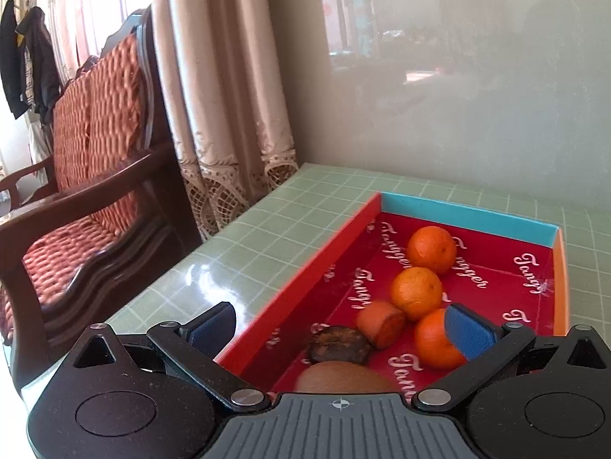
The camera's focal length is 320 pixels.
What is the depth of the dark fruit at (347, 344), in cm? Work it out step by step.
Physical size: about 3.8 cm
Opposite edges: (309, 344), (371, 345)
Size in the image = sqrt((371 - 309)^2 + (345 - 344)^2) = 62 px
Depth = focal length * physical size / size in the image = 320 * 3.8 / 62 = 19.6 cm
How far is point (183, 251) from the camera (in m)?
0.635
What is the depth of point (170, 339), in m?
0.081
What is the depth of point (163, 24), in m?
0.370
